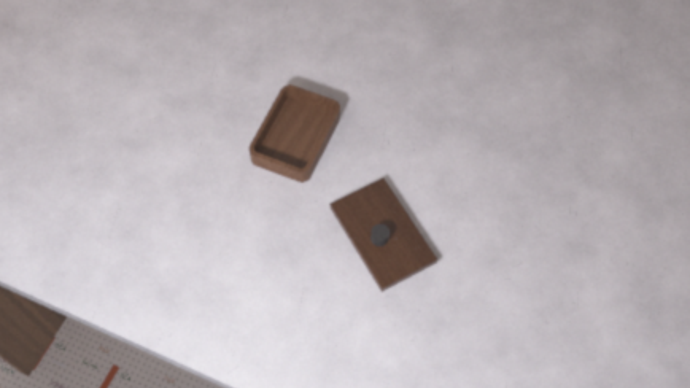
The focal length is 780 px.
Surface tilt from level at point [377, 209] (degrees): 0 deg
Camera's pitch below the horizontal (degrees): 62 deg
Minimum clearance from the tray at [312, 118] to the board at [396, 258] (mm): 45 millimeters
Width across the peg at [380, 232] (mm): 21 millimeters
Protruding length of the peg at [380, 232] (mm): 16 millimeters
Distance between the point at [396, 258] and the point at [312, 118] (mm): 220 millimeters
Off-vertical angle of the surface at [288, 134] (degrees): 90 deg
